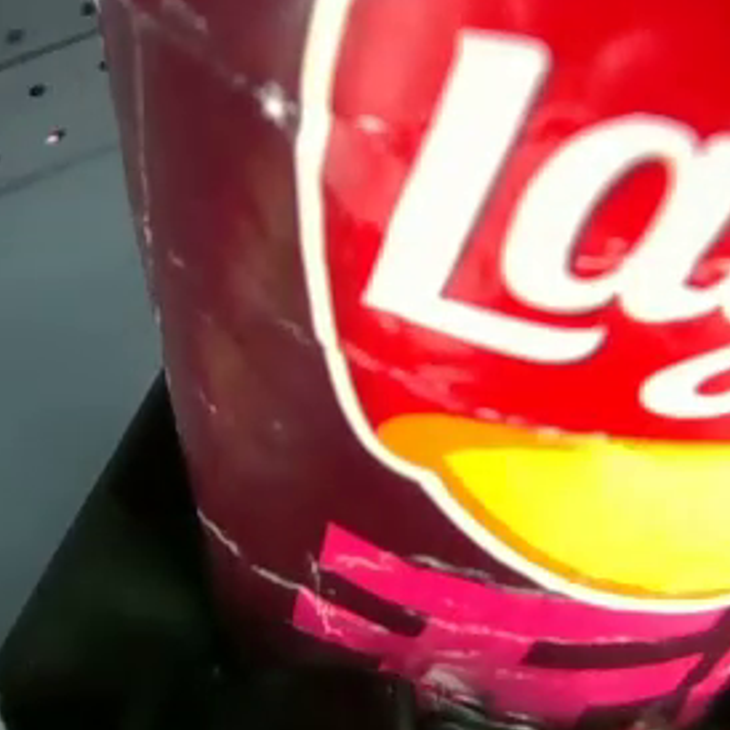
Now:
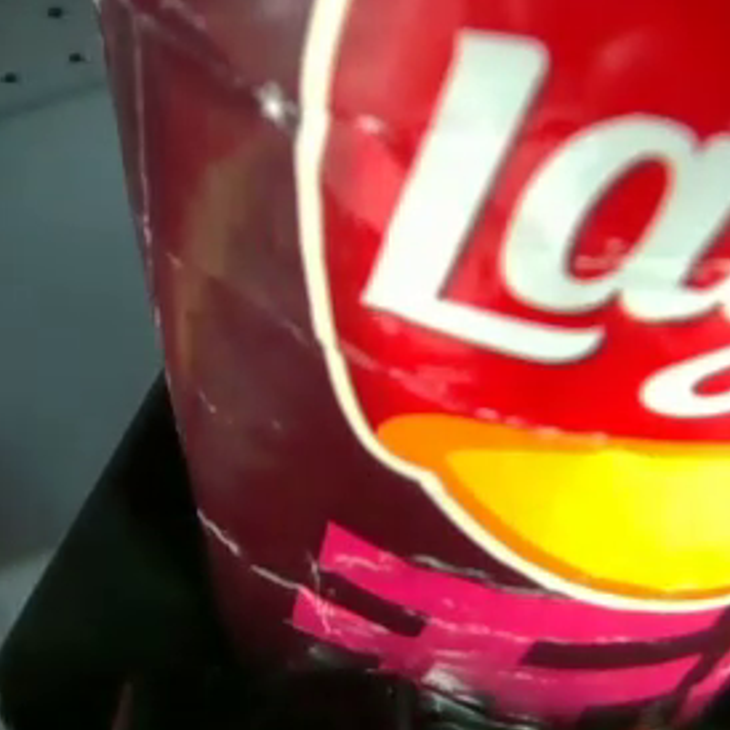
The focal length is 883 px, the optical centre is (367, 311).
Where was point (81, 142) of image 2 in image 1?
out of view
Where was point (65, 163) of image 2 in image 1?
out of view
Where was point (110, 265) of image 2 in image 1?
out of view
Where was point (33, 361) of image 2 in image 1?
out of view
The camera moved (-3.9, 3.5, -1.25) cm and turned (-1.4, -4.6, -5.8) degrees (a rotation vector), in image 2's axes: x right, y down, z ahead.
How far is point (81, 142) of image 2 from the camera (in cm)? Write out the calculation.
Match in image 1: out of view, so can't triangulate
Depth by eye ≈ 29.9 cm
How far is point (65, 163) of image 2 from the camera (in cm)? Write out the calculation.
Match in image 1: out of view, so can't triangulate
Depth by eye ≈ 29.5 cm
